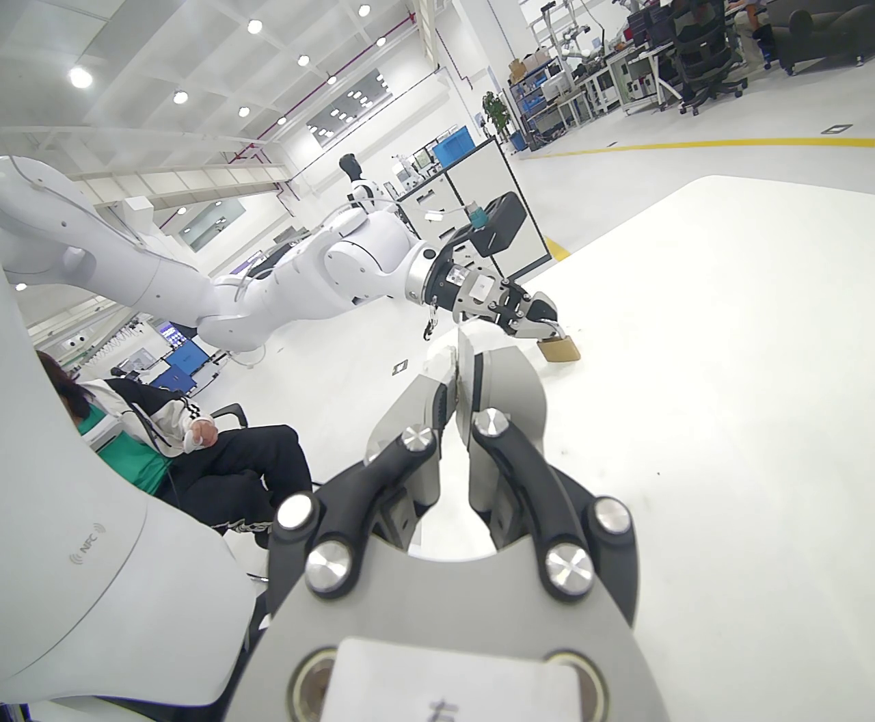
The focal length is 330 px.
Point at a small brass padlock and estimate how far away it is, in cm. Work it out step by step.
Pixel: (558, 349)
Opposite edges: (542, 353), (577, 348)
Apparent span = √((577 − 542)² + (353 − 348)²) = 35 px
True span ≈ 4.0 cm
Distance from the camera = focal length × true span ÷ apparent span = 330 × 4.0 ÷ 35 = 37.7 cm
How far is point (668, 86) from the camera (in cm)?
325.1
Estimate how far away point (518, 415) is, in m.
0.098
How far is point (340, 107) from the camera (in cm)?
529.3
